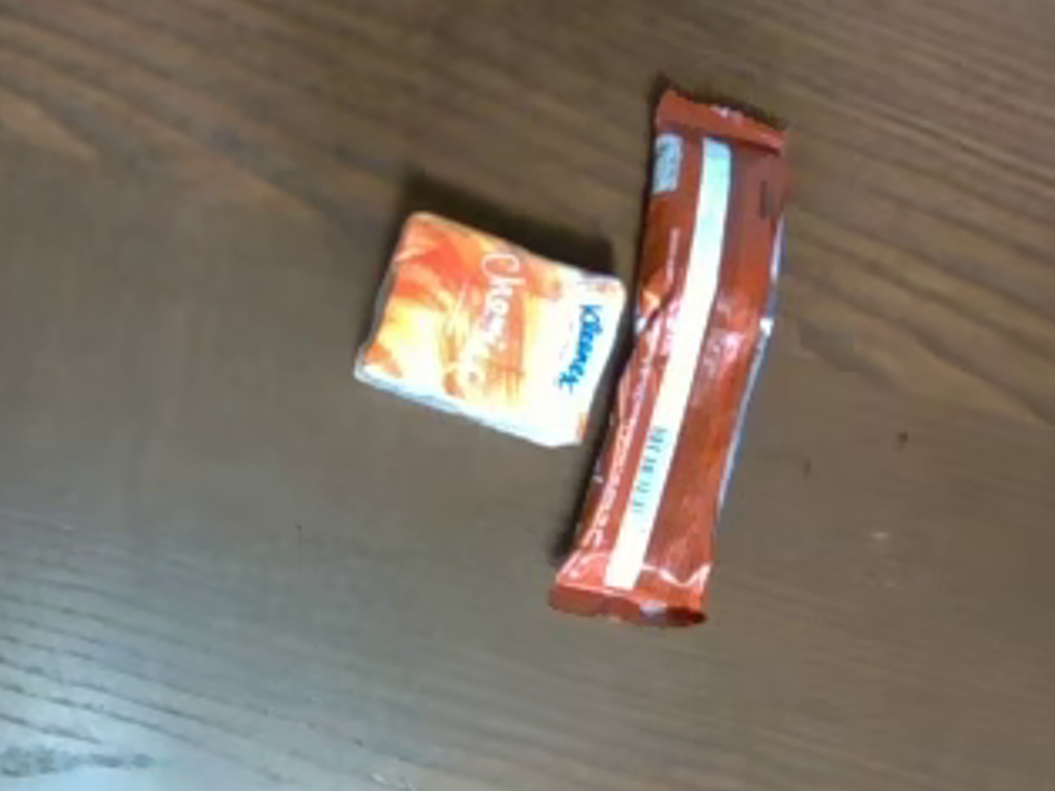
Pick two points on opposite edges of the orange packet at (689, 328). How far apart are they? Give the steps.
True size ≈ 17.1 cm
Edges: (626, 617), (737, 113)
Size in the image = sqrt((737 - 626)^2 + (617 - 113)^2) = 516 px
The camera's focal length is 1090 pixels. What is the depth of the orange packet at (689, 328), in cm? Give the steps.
Distance from the camera = focal length * true size / size in the image = 1090 * 17.1 / 516 = 36.1 cm
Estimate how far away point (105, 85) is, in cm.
34.3
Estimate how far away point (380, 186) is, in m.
0.356
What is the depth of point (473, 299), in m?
0.331
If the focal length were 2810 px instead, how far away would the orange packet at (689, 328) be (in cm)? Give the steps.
Distance from the camera = focal length * true size / size in the image = 2810 * 17.1 / 516 = 93.1 cm
